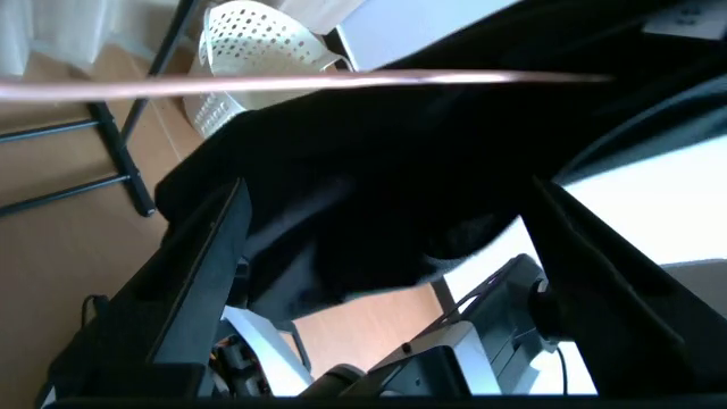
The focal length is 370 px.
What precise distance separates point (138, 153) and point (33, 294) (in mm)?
429

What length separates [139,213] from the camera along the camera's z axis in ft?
3.309

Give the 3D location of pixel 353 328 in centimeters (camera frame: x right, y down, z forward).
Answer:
(-2.4, 46.0, 136.9)

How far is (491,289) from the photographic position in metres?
0.501

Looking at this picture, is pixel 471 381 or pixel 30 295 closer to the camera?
pixel 471 381

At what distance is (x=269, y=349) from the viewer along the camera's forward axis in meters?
0.912

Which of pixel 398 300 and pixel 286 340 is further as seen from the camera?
pixel 398 300

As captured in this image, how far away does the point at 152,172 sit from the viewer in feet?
3.502

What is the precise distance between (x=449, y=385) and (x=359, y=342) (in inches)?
39.65

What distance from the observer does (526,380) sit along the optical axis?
490mm

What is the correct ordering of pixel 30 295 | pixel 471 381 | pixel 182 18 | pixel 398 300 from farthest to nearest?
pixel 398 300
pixel 30 295
pixel 182 18
pixel 471 381

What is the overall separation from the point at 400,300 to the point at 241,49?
3.711 feet

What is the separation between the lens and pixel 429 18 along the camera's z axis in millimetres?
1326

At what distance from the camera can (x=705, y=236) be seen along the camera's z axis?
3.455ft

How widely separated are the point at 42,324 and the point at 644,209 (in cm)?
164.5

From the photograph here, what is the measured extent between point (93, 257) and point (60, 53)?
1.773 feet

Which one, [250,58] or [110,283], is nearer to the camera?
[110,283]

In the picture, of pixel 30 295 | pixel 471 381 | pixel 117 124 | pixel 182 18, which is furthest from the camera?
pixel 117 124

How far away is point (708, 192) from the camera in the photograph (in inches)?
40.25

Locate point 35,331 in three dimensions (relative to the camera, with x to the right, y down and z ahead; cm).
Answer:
(-71.7, 27.9, 80.8)

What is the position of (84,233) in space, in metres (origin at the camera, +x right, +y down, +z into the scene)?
(-0.691, 0.071, 0.917)

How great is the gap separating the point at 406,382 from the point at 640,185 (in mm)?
1120

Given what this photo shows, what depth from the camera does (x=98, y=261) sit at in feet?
3.014
